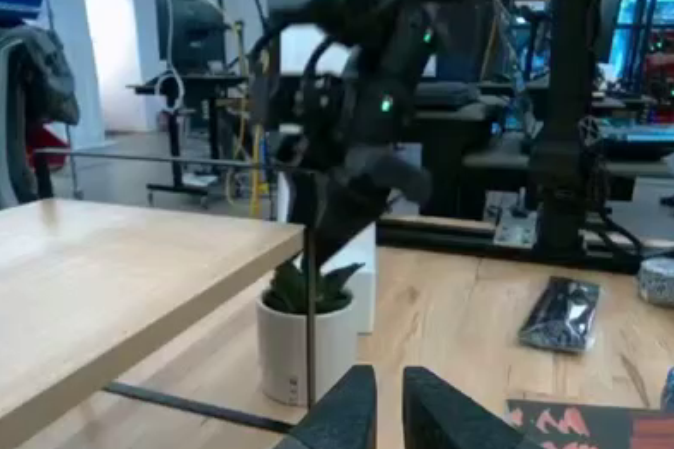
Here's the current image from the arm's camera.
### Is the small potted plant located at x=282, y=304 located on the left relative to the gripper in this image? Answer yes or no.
yes

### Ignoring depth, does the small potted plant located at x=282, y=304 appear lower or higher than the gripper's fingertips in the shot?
higher

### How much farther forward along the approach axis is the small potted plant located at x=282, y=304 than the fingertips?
0.288 meters

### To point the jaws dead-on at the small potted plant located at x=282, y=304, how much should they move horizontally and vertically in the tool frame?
0.056 meters to the left / 0.091 meters down

